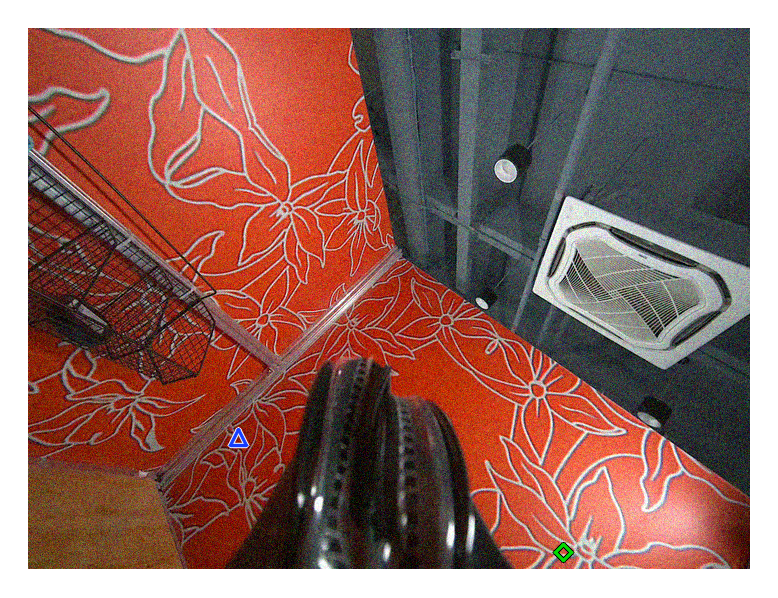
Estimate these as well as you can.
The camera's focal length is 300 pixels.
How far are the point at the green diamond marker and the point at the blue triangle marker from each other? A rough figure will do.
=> 83 cm
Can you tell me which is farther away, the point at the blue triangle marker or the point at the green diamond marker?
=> the point at the blue triangle marker
